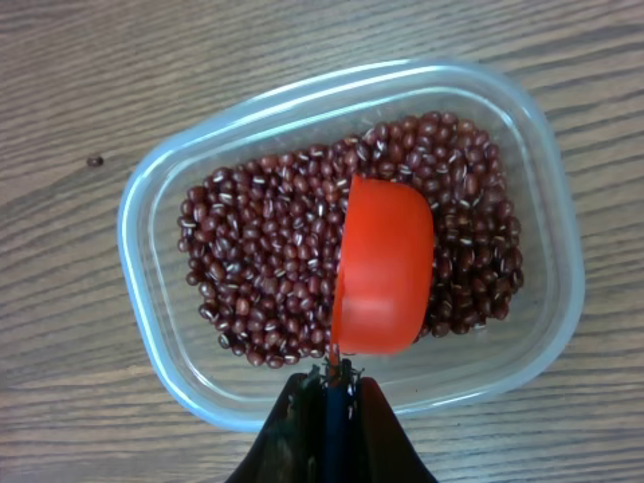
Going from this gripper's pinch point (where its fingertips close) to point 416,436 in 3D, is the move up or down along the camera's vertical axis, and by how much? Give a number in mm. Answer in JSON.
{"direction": "down", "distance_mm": 69}

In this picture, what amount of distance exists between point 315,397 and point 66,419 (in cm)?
25.9

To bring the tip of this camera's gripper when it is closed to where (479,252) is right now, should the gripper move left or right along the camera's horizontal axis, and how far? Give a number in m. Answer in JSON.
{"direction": "right", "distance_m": 0.057}

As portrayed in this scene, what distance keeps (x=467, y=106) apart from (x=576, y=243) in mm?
59

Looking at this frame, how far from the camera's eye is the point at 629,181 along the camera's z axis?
0.190m

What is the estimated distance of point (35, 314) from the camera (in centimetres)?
26.8

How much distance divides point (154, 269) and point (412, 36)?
0.155 metres

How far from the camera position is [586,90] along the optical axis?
18.9 centimetres

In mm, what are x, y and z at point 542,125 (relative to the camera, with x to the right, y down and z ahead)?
(69, -36, 131)

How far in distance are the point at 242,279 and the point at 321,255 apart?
0.036 metres

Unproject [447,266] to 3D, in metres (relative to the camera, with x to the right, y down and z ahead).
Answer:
(0.051, 0.010, 0.175)

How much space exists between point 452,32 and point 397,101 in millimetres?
75

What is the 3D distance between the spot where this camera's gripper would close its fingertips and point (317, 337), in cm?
9.6

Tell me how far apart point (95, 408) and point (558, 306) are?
26.1 cm

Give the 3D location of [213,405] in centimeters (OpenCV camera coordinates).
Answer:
(-4.0, 6.2, 16.6)

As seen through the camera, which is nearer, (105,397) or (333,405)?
(333,405)

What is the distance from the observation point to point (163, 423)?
0.259m

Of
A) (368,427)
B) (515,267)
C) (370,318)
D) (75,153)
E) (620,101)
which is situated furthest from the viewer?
(75,153)

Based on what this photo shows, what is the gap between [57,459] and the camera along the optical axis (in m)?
0.278

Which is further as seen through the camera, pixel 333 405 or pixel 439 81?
pixel 439 81

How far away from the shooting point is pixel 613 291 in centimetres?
19.7

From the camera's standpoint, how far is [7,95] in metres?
0.253

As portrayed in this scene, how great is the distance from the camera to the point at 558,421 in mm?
210

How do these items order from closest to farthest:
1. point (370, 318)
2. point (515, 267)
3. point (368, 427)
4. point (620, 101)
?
point (368, 427) < point (370, 318) < point (515, 267) < point (620, 101)

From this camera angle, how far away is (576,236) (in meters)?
0.134

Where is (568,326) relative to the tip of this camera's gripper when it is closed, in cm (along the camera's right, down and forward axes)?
(7.4, -0.7, 4.1)

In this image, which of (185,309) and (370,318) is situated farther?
(185,309)
